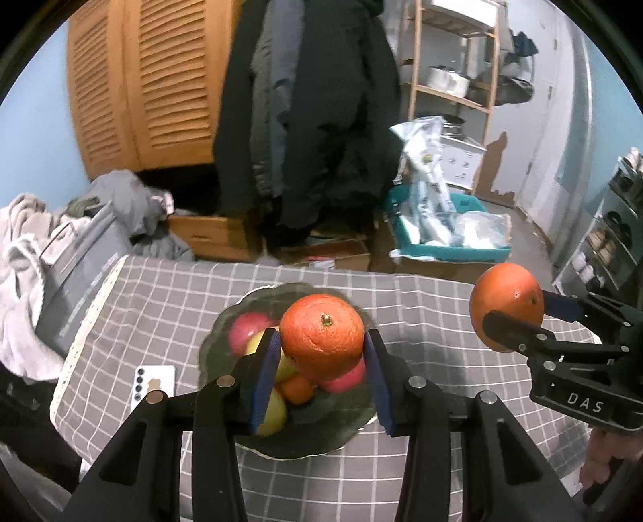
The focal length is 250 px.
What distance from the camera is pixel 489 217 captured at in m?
0.545

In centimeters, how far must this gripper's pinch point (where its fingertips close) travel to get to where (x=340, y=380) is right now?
16.5

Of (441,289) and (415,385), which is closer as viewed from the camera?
(415,385)

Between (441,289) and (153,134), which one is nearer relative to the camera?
(441,289)

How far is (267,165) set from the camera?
545 mm

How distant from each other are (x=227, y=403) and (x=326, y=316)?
59 millimetres

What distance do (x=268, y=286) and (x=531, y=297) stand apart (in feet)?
1.190

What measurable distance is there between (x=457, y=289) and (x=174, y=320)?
50.3 cm

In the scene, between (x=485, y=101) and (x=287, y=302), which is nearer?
(x=287, y=302)

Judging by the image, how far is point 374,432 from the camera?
9.91 inches

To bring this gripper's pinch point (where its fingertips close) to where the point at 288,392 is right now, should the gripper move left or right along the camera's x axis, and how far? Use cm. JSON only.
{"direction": "left", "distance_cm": 3.7}

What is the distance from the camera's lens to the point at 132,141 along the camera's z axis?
21.97 inches

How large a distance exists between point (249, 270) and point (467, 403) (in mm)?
398

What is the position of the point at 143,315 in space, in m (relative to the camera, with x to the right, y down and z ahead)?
(-0.313, 0.078, 0.351)

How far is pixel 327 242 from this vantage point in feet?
2.729

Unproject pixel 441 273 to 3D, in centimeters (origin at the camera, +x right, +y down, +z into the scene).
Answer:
(32.1, 0.7, 59.6)

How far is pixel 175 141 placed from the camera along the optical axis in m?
0.578

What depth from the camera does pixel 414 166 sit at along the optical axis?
50.3 centimetres

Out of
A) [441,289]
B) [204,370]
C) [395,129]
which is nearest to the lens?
[204,370]

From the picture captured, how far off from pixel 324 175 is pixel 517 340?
21.41 inches

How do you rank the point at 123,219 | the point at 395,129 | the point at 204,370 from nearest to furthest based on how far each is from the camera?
the point at 204,370 → the point at 395,129 → the point at 123,219

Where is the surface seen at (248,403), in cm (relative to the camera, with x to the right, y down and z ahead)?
(-2.2, 4.2, 6.7)

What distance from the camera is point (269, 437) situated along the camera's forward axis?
0.756 feet

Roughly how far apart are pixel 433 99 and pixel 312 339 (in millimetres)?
1114

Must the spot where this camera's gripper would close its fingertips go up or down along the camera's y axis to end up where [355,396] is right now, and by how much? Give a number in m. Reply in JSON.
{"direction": "down", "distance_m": 0.128}

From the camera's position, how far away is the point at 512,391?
0.281m

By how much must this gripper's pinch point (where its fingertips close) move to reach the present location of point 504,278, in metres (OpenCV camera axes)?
(0.124, -0.029, 0.001)
